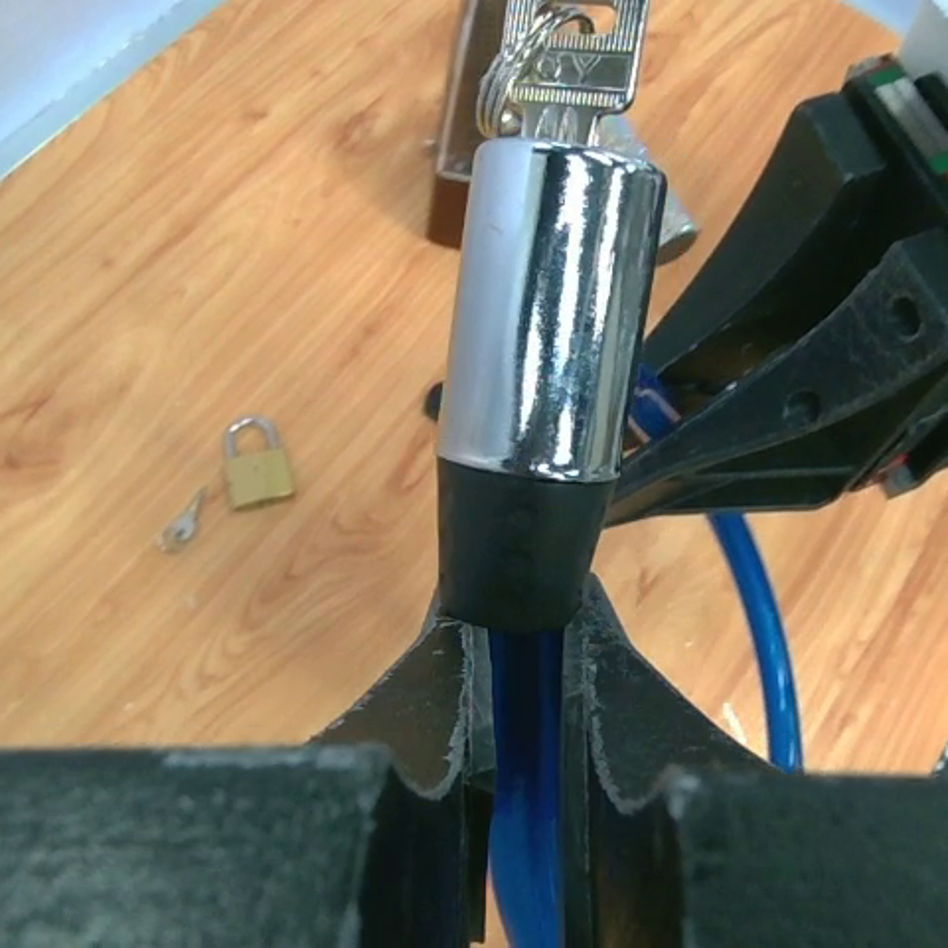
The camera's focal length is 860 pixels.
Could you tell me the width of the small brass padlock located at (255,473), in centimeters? Somewhere near 3.7 centimeters.
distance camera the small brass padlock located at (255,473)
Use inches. 20.1 inches or so.
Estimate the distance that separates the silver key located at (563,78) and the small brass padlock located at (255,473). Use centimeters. About 44.2 centimeters.
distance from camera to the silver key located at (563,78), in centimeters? It's roughly 10.6 centimeters from the lens.
